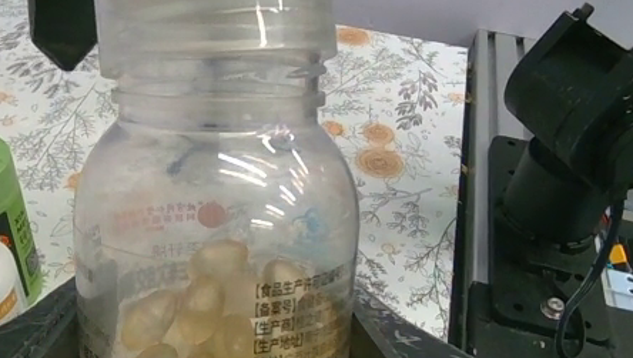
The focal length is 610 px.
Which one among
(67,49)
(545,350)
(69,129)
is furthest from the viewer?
(69,129)

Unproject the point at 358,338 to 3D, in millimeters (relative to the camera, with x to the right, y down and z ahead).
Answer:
(7, 28, 109)

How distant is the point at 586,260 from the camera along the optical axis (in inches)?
17.61

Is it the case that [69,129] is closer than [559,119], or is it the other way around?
[559,119]

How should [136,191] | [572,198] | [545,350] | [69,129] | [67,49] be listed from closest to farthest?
[136,191]
[67,49]
[545,350]
[572,198]
[69,129]

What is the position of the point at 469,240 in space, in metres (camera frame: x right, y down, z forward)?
(0.108, 0.045, 0.463)

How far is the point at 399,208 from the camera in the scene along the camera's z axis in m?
0.478

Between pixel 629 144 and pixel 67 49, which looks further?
pixel 629 144

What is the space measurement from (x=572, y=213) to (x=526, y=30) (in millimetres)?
352

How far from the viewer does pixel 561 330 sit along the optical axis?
1.269 ft

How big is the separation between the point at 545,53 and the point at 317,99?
0.328 metres

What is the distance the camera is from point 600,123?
0.364 meters

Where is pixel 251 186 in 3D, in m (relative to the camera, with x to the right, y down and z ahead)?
(-0.010, 0.001, 0.090)

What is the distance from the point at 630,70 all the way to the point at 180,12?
32.6 centimetres

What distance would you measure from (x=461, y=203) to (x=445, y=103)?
132mm

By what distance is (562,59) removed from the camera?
38.5cm

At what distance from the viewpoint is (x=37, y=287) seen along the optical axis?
0.361 metres

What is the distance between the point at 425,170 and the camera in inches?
20.46

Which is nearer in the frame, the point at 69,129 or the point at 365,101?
the point at 69,129

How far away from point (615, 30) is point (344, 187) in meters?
0.322

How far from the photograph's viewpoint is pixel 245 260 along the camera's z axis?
89mm

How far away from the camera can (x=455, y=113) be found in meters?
0.591

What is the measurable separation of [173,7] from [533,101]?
1.125 feet
